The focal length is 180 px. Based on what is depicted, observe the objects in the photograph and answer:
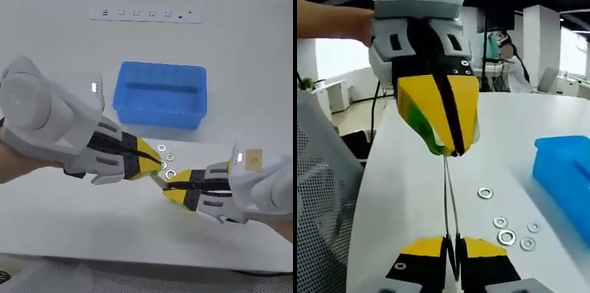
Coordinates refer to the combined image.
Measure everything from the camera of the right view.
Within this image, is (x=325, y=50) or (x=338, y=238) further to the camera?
(x=325, y=50)

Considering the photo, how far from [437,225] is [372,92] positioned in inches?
176.71

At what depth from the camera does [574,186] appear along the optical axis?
0.145 meters

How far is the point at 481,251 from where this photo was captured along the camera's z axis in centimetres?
8.6

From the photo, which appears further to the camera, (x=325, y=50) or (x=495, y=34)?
(x=325, y=50)

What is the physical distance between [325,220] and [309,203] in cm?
2.9

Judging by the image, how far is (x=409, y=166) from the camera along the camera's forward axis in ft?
0.869

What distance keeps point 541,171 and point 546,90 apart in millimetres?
2292

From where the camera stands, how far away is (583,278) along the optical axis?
8.5 cm

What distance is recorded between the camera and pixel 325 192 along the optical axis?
0.626 ft

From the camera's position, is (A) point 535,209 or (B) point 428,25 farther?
(A) point 535,209

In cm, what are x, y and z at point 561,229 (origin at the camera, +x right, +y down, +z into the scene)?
(12.6, 8.8, 14.3)

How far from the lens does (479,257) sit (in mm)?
79

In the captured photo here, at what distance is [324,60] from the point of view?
3.348 metres

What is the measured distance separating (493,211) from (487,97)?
55.7cm

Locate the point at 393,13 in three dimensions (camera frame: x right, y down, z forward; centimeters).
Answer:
(-4.4, -11.2, 11.2)

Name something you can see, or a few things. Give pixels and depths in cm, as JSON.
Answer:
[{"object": "washers", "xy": [507, 237], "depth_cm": 14.6}, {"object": "tweezers", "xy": [449, 206], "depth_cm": 19.1}]

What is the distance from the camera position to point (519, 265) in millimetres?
117
